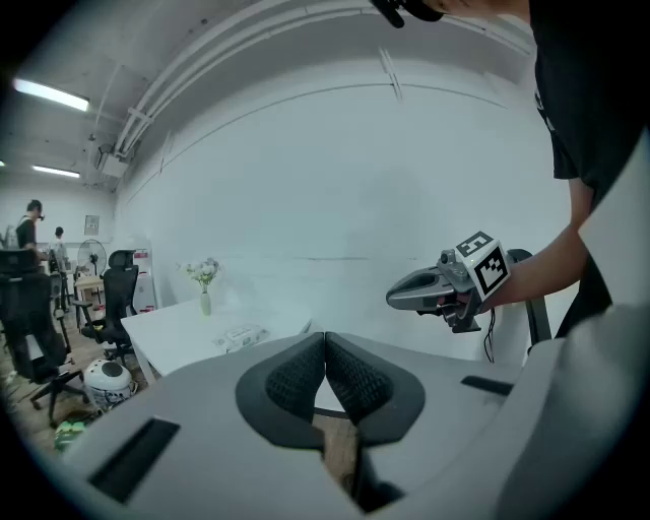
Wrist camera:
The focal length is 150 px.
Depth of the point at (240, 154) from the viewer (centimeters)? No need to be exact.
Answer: The point at (240, 154) sits about 87 cm away.
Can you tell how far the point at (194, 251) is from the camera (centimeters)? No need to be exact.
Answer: Depth: 102 cm.
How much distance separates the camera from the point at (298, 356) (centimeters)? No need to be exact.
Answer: Roughly 8 cm from the viewpoint.
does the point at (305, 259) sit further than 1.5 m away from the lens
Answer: No.
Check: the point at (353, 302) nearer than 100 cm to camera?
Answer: Yes.
